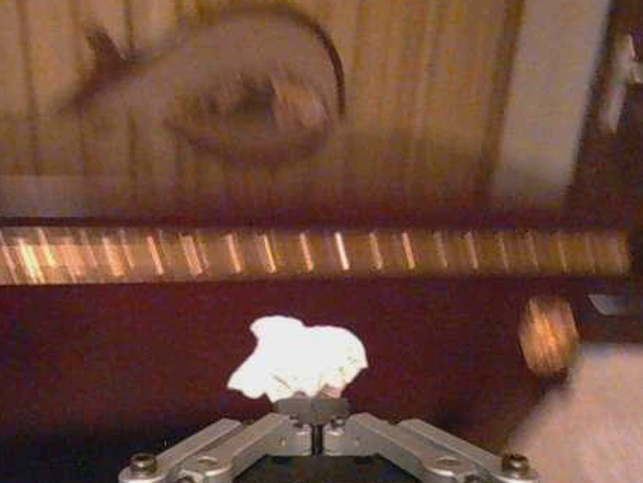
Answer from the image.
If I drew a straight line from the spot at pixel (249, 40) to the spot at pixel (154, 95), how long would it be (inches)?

13.9 in

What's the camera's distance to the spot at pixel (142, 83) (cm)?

175.1 cm

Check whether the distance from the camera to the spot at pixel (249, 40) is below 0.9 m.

No

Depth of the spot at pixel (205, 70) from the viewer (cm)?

178.2 cm

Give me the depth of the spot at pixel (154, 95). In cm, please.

175.5 cm

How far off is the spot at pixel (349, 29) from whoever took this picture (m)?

2.316 m

